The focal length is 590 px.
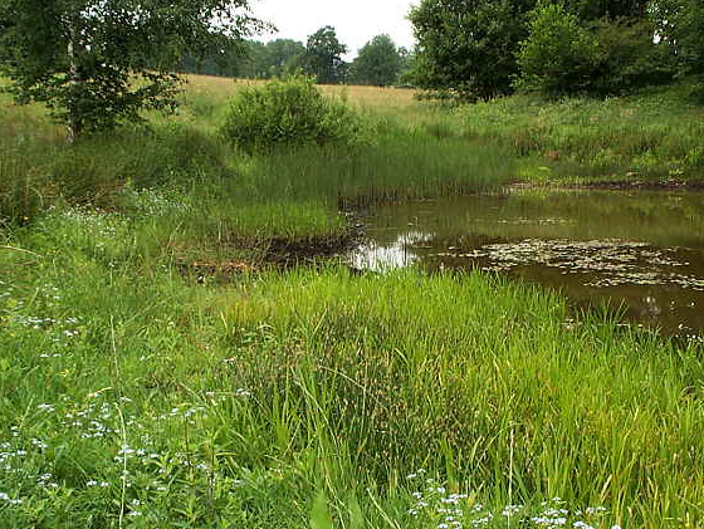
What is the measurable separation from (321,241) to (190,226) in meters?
1.67

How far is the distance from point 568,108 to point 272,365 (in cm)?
2464

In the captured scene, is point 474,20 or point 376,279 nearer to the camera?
point 376,279

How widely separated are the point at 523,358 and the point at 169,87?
38.7 feet

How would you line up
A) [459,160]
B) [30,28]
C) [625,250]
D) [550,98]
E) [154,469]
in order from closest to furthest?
[154,469] → [625,250] → [30,28] → [459,160] → [550,98]

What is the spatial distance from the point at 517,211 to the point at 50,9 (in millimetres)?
8930

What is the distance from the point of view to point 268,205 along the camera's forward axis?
8.08 meters

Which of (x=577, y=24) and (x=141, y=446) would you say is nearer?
(x=141, y=446)

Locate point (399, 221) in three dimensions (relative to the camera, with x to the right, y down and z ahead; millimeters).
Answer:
(780, -702, 9686)

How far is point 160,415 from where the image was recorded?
2267mm

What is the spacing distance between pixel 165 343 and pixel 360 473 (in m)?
1.65

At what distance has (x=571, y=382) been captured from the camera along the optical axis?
2.67 meters

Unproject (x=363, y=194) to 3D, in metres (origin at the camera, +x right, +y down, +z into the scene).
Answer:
(0.23, -1.31, 11.04)

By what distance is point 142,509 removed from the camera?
1567mm

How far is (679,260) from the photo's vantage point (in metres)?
6.60

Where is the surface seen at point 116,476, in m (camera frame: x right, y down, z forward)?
(-0.68, 0.61, 1.71)

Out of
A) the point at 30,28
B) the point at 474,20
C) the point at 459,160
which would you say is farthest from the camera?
the point at 474,20

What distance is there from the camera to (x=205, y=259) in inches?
238

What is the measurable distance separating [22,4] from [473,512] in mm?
11535

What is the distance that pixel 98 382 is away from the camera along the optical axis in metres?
2.58

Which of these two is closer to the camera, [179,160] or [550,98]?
[179,160]

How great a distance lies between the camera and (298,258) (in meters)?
6.90

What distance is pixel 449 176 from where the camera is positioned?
12826 millimetres
